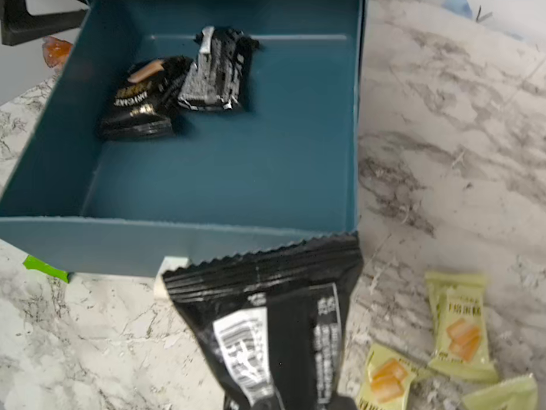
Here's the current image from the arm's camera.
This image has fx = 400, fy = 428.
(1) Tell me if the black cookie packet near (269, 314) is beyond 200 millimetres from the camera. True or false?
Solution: false
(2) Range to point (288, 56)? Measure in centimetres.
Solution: around 30.4 centimetres
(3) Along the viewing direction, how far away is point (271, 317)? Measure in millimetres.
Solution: around 94 millimetres
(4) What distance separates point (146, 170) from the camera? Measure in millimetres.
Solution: around 273 millimetres
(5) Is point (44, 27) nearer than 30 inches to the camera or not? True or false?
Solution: true
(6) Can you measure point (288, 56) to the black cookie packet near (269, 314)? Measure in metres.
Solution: around 0.247 metres
